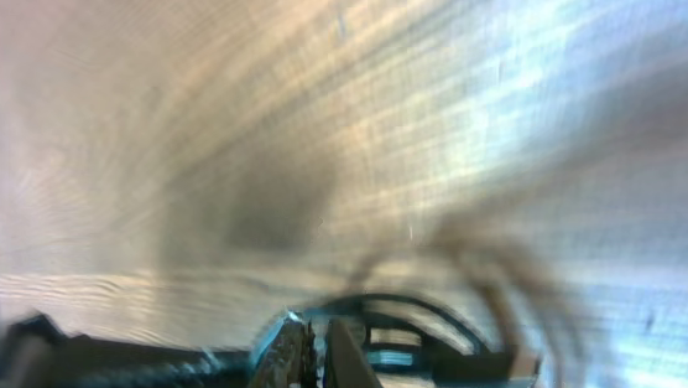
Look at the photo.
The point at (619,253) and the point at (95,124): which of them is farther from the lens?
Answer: the point at (95,124)
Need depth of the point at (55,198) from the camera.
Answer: 15 inches
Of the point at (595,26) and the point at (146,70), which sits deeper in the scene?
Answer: the point at (146,70)
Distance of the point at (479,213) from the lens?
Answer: 6 inches
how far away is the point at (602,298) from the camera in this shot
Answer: 5 inches
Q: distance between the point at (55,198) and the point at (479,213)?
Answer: 17 inches
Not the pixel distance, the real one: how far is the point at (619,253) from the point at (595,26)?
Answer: 3 inches
